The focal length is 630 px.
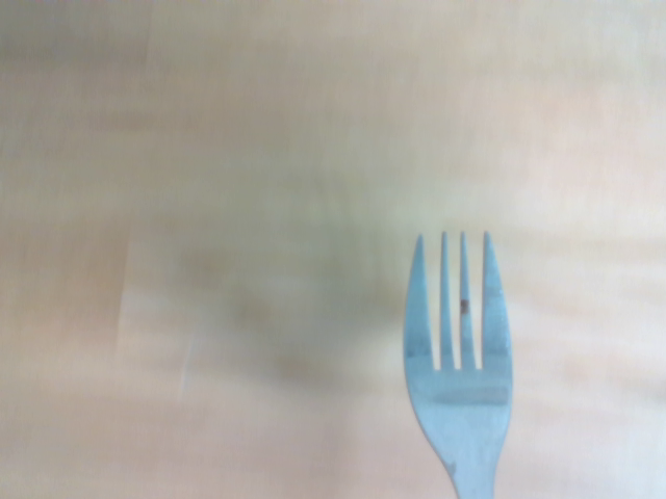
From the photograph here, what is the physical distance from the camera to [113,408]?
1.207 ft

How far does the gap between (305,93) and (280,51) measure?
0.098 ft

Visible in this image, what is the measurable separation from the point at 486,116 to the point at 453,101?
0.071ft

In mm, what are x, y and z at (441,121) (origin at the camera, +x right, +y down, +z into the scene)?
(65, -77, 376)

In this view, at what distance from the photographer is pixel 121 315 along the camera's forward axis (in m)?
0.372

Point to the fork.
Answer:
(460, 397)

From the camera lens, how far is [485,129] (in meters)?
0.375

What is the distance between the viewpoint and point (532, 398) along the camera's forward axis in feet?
1.187

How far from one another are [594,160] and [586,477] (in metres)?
0.181

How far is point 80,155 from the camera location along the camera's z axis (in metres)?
0.380

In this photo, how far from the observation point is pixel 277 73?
0.380 m

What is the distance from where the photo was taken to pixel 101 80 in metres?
0.383

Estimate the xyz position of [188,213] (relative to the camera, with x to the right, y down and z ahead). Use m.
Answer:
(-0.086, -0.022, 0.376)

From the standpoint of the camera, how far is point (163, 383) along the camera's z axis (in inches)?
14.51

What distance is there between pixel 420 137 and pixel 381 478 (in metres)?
0.199
